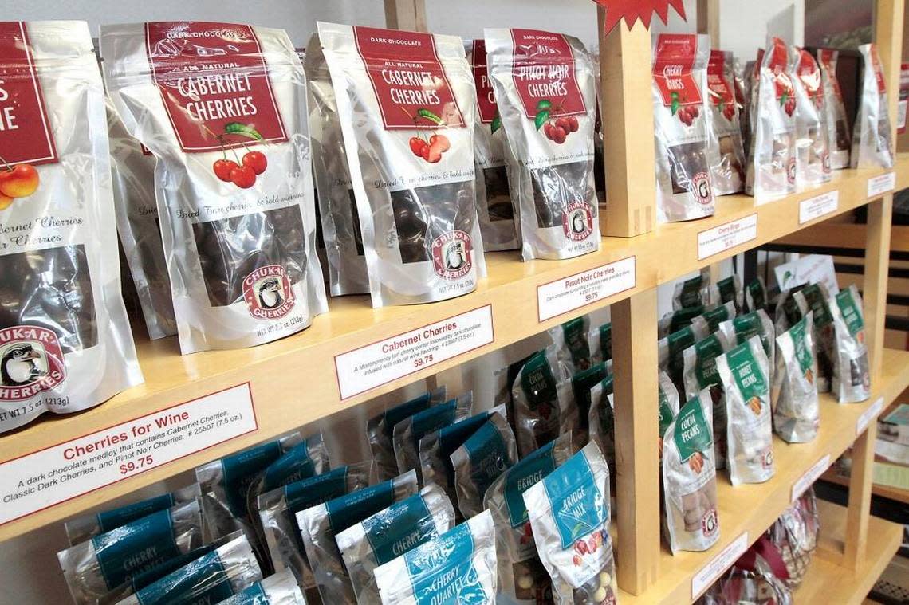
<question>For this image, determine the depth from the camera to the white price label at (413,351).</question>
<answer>23.5 inches.</answer>
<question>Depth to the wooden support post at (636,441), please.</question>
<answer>The wooden support post at (636,441) sits about 31.8 inches away.</answer>
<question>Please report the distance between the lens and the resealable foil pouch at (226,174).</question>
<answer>Close to 21.6 inches.</answer>
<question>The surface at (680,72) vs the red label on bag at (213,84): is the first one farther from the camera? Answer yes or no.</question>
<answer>yes</answer>
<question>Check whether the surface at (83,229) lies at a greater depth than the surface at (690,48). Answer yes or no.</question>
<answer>no</answer>
